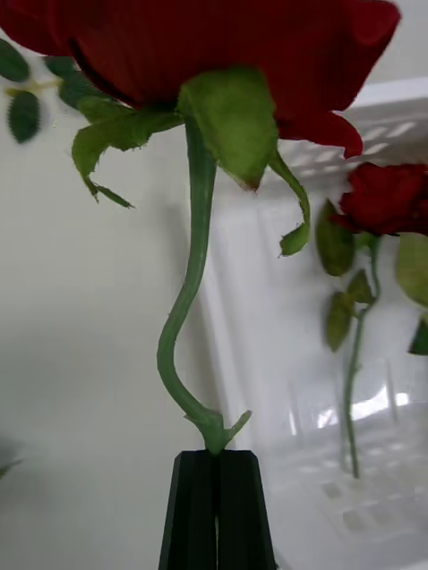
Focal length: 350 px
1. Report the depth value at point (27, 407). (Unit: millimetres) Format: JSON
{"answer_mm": 335}
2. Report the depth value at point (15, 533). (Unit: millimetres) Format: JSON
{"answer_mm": 340}
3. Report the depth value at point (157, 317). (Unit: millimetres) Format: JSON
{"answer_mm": 346}
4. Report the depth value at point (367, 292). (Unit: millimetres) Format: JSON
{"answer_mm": 332}
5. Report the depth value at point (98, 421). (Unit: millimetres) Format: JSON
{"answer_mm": 345}
